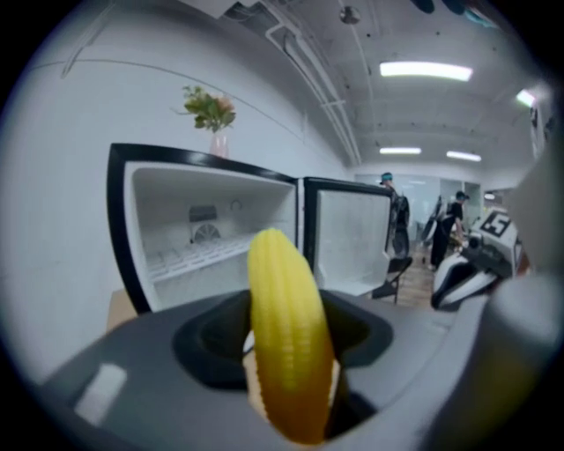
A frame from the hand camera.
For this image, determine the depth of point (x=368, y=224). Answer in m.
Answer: That's 0.45 metres.
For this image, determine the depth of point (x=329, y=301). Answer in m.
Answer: That's 0.08 metres.
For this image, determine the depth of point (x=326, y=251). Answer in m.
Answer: That's 0.42 metres.
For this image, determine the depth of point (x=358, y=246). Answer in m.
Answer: That's 0.46 metres.
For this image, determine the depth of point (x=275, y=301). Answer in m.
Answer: That's 0.08 metres.
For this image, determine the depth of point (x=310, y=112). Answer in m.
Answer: That's 2.01 metres.
